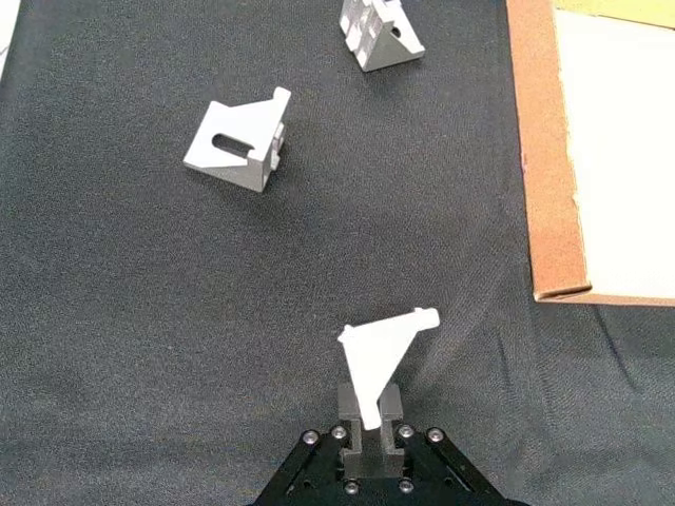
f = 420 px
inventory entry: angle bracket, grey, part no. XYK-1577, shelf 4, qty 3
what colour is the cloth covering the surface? dark grey, almost black
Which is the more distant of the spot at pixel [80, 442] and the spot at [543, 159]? the spot at [543, 159]
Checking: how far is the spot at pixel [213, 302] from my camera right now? 19.2 cm
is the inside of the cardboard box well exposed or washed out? it's washed out, showing up as nearly pure white.
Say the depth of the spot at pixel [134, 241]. 19.1 cm
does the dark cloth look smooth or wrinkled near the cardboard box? wrinkled, with some creases
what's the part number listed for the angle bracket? the part number listed is XYK-1577.
